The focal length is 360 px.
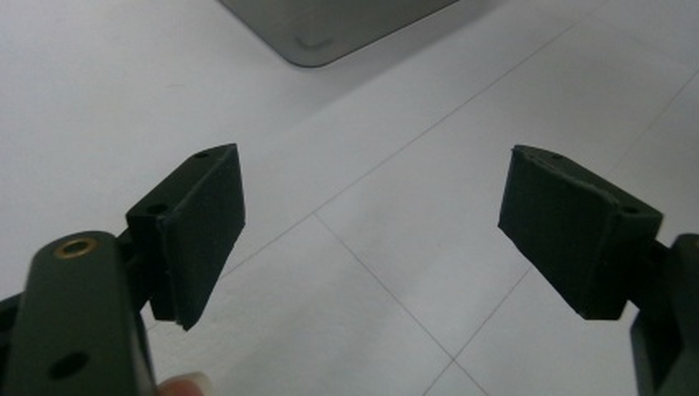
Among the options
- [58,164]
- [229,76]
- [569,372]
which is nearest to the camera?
[569,372]

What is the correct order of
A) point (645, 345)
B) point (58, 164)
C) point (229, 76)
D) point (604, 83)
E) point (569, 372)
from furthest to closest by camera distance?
point (604, 83) → point (229, 76) → point (58, 164) → point (569, 372) → point (645, 345)

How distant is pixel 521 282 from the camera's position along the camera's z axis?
0.171 metres

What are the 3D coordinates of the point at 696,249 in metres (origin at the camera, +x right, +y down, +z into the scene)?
(0.065, 0.010, 0.067)

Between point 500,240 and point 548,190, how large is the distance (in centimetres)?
10.1

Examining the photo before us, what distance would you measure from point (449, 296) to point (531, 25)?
0.246 metres

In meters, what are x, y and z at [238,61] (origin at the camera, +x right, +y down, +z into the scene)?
(-0.074, -0.091, 0.238)

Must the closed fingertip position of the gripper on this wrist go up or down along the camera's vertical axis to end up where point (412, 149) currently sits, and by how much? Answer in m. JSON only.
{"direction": "up", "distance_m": 0.024}

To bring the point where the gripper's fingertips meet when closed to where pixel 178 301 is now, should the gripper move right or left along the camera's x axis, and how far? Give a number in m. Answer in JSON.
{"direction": "left", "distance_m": 0.042}

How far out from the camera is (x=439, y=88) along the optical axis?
240mm

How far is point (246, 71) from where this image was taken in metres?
0.233

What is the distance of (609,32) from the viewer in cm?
29.4

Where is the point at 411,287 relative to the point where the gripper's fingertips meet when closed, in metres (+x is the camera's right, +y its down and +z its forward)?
(0.024, 0.046, 0.058)

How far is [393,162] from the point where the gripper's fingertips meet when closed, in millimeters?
99

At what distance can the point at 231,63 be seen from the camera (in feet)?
0.774

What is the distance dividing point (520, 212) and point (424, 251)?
0.265 ft

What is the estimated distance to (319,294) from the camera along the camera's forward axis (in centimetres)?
16.0

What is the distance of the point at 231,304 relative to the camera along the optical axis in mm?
155

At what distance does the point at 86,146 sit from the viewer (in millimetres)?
192

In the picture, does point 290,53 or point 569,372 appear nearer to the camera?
point 569,372

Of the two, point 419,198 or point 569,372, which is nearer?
point 569,372

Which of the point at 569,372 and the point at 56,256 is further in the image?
the point at 569,372

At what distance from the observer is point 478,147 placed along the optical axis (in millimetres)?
215

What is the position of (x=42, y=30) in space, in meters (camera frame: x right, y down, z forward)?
(-0.206, -0.113, 0.239)

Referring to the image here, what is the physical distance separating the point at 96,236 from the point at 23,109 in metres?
0.195

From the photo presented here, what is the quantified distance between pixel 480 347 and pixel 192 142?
179 mm

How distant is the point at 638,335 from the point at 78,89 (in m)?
0.278
